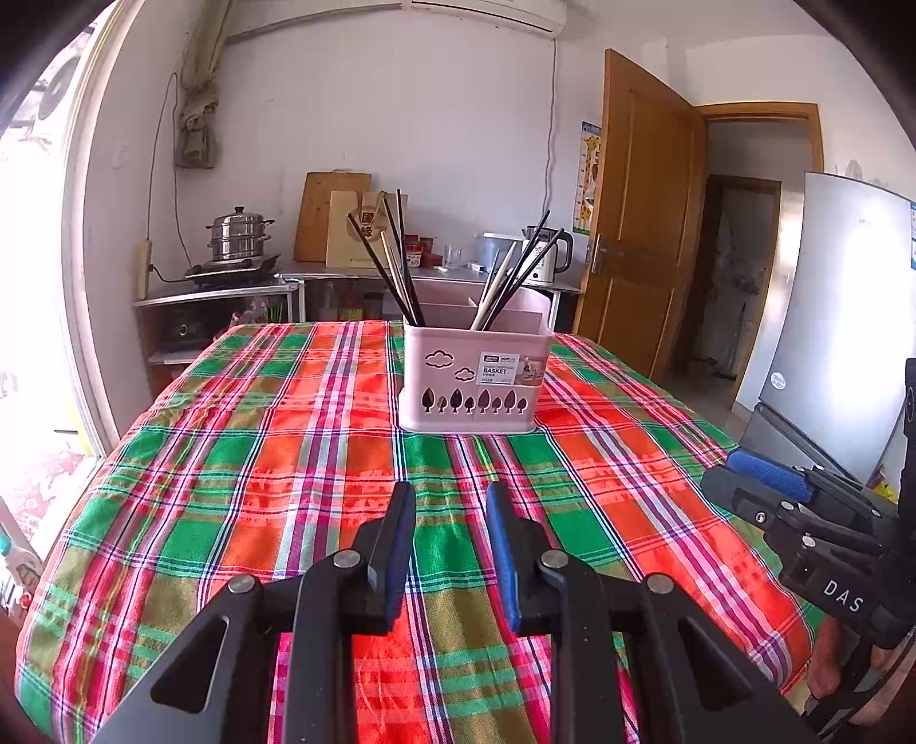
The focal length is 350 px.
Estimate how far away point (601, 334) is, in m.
1.53
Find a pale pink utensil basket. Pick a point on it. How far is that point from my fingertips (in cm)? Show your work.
Where the fingertips would meet: at (453, 492), depth ≈ 13.1 cm
Pale pink utensil basket: at (475, 370), depth ≈ 33.4 cm
Ahead = object depth - fingertip depth = 33.4 - 13.1 = 20.3 cm
Right of the fingertips ≈ 2.1 cm
Down from the fingertips ≈ -6.4 cm
Distance = sqrt(ahead^2 + right^2 + down^2) = sqrt(20.3^2 + 2.1^2 + (-6.4)^2) = 21.4 cm
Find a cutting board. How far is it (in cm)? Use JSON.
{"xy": [319, 184], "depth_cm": 129.6}
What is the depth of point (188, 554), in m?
0.17
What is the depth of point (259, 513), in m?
0.23
